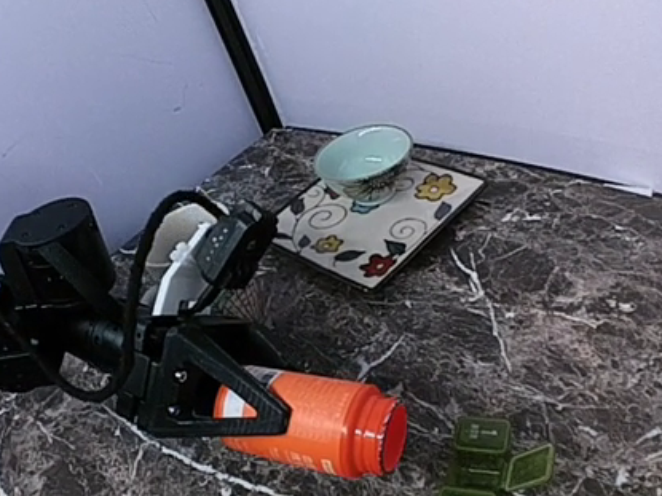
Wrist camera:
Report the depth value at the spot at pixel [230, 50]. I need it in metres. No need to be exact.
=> approximately 0.89 m
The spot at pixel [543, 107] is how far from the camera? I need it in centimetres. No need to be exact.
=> approximately 61 cm
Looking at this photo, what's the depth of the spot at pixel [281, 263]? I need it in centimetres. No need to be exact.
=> approximately 63 cm
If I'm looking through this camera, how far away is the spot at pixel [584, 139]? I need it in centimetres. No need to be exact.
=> approximately 59 cm
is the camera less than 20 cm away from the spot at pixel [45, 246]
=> no
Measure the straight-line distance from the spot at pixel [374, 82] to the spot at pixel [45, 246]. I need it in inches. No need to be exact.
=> approximately 23 in
